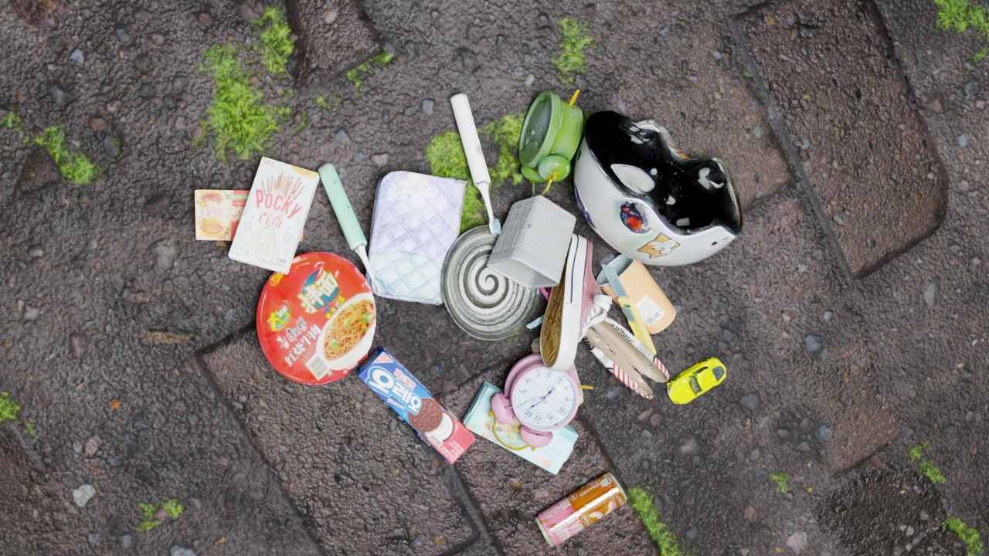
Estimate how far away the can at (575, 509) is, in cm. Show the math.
Edge pixels: (541, 533), (620, 484)
True span across the line of sight ≈ 15.1 cm
Span in the image = √((620 - 541)² + (533 - 484)²) = 93 px
Focal length ≈ 710 px
Depth = focal length · true span / span in the image = 710 · 15.1 / 93 = 115.3 cm
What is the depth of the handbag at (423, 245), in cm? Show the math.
Edge pixels: (424, 173), (405, 301)
True span across the line of sight ≈ 19.5 cm
Span in the image = √((424 - 405)² + (301 - 173)²) = 129 px
Depth = focal length · true span / span in the image = 710 · 19.5 / 129 = 107.3 cm
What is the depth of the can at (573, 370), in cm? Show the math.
Edge pixels: (530, 343), (583, 401)
True span across the line of sight ≈ 12.5 cm
Span in the image = √((583 - 530)² + (401 - 343)²) = 79 px
Depth = focal length · true span / span in the image = 710 · 12.5 / 79 = 112.3 cm
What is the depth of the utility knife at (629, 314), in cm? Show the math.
Edge pixels: (608, 264), (654, 356)
True span across the line of sight ≈ 16.2 cm
Span in the image = √((654 - 608)² + (356 - 264)²) = 103 px
Depth = focal length · true span / span in the image = 710 · 16.2 / 103 = 111.7 cm
